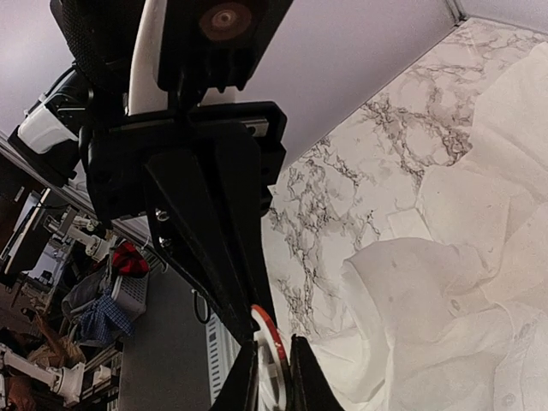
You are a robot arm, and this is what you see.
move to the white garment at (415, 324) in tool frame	Right by 8.8 cm, down by 4.4 cm and forward by 4.2 cm.
